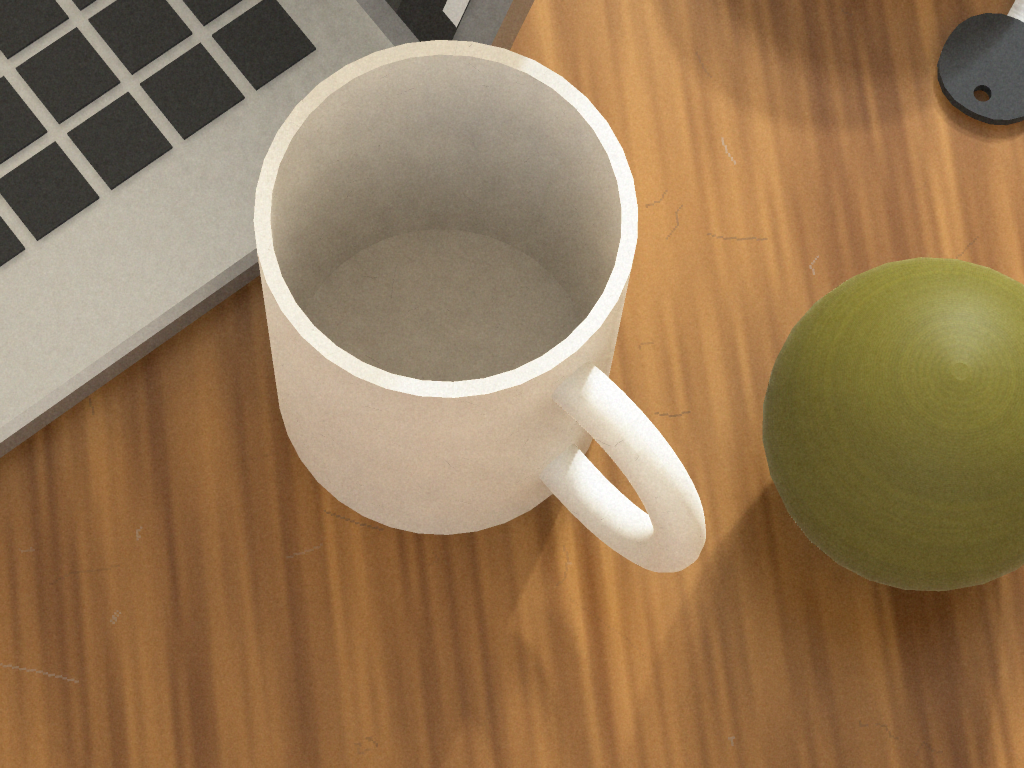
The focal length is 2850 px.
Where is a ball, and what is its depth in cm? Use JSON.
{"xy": [906, 424], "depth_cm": 53.9}
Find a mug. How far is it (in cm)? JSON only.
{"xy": [461, 277], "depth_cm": 60.8}
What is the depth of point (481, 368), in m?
0.602
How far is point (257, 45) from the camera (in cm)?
61.4
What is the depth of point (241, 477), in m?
0.597
